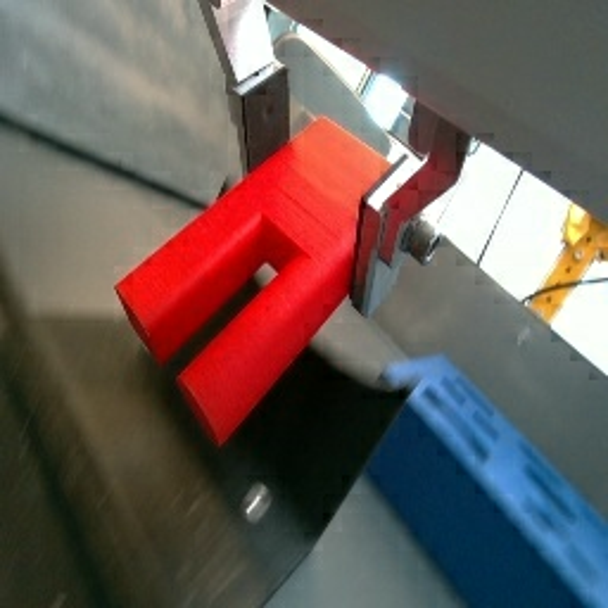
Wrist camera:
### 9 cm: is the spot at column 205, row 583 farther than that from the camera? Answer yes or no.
Yes.

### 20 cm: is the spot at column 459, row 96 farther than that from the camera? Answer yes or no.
No.

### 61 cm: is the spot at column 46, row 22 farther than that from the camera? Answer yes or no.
No.

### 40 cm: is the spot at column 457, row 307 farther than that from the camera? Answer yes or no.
Yes.

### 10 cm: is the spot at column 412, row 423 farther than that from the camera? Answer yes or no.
Yes.

